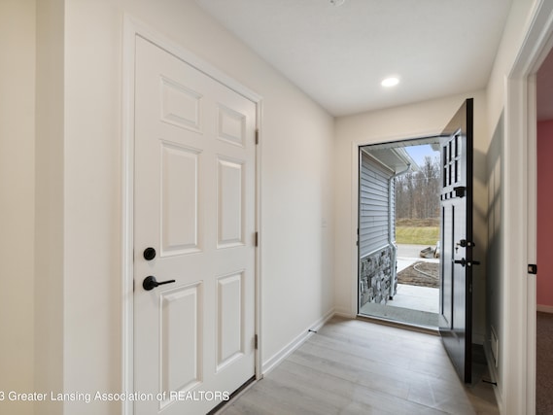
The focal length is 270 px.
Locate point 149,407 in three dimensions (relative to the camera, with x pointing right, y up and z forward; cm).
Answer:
(-63, -100, 136)

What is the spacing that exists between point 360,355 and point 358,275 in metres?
1.08

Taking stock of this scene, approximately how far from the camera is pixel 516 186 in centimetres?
150

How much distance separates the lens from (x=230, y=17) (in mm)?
1721

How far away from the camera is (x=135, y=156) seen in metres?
1.32

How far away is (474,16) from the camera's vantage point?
1.61 meters

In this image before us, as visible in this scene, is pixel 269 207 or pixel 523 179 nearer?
pixel 523 179

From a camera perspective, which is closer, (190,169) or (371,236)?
(190,169)

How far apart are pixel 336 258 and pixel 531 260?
6.85 feet

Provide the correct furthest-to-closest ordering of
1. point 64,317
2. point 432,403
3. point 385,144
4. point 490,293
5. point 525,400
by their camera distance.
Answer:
point 385,144, point 490,293, point 432,403, point 525,400, point 64,317

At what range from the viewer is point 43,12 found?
1.20 meters

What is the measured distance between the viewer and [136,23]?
1.31 meters

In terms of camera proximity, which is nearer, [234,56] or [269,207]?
[234,56]

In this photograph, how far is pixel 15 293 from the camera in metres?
1.18

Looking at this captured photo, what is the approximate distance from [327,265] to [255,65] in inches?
90.9

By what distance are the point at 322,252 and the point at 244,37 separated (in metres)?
2.26

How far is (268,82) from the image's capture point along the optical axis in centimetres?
225

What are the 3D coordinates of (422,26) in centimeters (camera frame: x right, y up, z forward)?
(97, 121, 172)

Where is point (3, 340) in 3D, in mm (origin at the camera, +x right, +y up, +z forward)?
(-1131, -553, 1160)

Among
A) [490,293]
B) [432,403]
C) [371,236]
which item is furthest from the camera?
[371,236]

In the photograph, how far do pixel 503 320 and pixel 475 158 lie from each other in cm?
164

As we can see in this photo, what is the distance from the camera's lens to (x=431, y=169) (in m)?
4.34

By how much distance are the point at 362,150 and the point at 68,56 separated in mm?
2986
